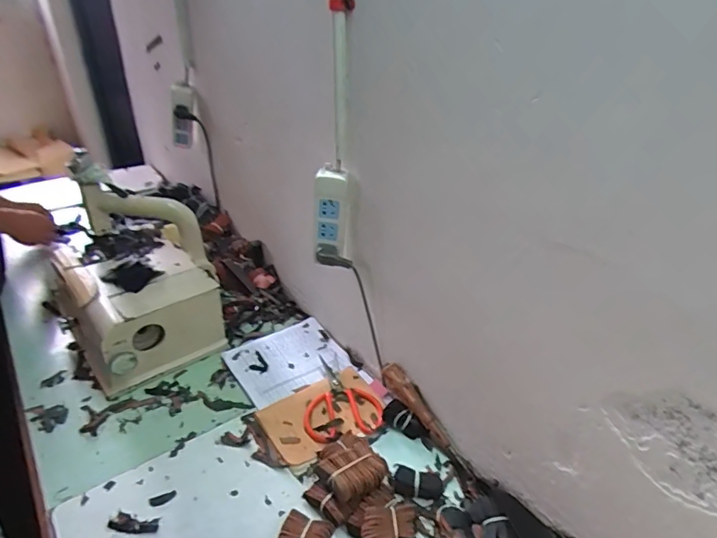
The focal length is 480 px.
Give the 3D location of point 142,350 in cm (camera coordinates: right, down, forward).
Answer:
(-38.8, 14.6, 85.4)

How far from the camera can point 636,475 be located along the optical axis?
51.0cm

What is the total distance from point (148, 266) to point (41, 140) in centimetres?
199.3

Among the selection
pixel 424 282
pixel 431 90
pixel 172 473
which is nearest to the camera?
pixel 431 90

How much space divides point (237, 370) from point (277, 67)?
632 millimetres

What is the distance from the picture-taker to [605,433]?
52.8 centimetres

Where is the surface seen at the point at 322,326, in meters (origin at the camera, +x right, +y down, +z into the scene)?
(-0.076, 0.123, 1.014)

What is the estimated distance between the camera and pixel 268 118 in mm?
997

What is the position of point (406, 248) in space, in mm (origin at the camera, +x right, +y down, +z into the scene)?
(80, -35, 798)

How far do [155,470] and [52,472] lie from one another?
0.155 m

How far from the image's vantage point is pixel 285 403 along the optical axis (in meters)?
0.823

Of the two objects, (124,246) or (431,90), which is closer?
(431,90)

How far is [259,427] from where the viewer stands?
2.569ft

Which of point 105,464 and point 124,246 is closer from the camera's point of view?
point 105,464

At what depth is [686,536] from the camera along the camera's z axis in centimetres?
48.5

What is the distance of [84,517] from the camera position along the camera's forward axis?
65.5 centimetres

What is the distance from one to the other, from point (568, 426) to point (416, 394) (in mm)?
274

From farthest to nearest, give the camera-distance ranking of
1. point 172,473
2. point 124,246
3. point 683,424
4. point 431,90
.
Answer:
point 124,246 → point 172,473 → point 431,90 → point 683,424

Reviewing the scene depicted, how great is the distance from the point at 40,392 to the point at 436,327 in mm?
707

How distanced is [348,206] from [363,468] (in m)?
0.397

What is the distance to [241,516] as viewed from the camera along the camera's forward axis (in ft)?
2.198

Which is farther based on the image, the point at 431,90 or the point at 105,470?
the point at 105,470

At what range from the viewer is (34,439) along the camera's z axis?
2.526ft
